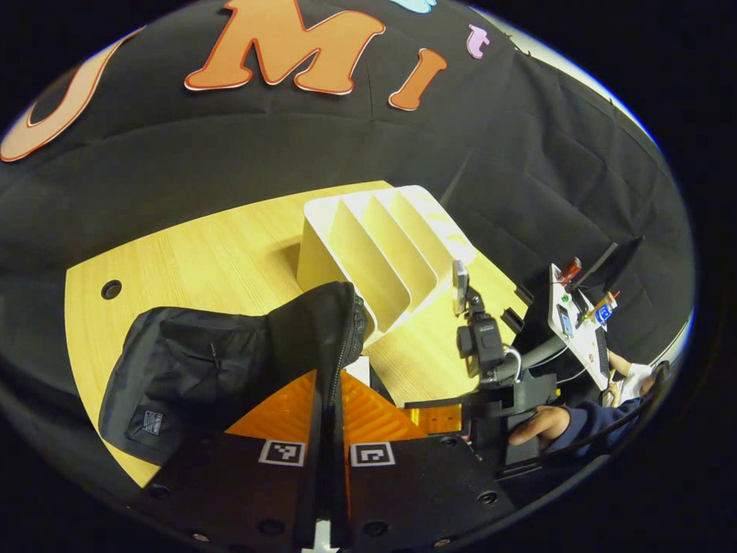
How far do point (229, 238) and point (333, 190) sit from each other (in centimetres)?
39.3

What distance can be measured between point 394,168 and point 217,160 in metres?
0.640

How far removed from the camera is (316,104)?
42.1 centimetres

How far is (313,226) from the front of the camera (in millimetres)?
360

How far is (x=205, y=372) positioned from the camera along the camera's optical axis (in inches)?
10.18

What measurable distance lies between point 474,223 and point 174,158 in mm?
1240

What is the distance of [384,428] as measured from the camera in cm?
8.0

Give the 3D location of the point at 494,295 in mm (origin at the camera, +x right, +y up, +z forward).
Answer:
(385, -61, 678)

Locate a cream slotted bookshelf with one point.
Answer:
(385, 250)

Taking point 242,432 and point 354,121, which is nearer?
point 242,432

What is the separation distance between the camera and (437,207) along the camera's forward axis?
0.551m

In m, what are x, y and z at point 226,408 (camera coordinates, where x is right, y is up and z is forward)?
(-0.176, -0.198, 0.235)

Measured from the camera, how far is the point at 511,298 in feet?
2.304

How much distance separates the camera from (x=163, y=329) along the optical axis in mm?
264

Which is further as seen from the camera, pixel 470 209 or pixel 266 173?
pixel 470 209

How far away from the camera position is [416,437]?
0.075m

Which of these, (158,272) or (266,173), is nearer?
(158,272)

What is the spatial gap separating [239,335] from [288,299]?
14.8cm
